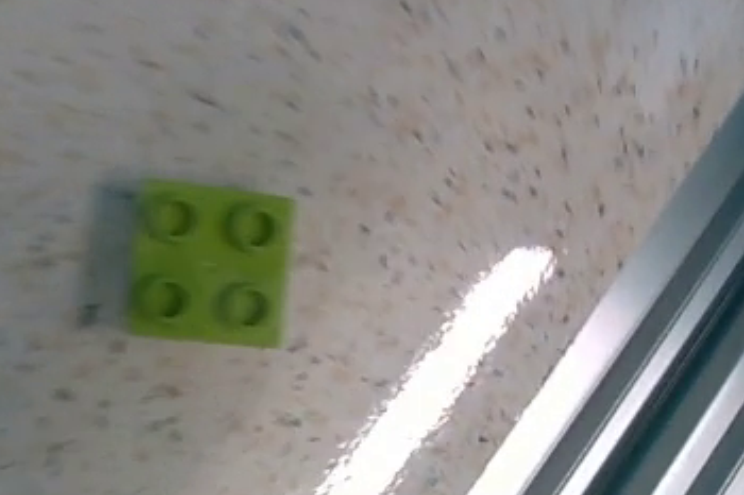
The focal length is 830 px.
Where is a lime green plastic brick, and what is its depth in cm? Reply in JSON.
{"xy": [213, 247], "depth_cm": 16.7}
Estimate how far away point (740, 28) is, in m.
0.23
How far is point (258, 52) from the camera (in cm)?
19.0
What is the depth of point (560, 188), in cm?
20.9
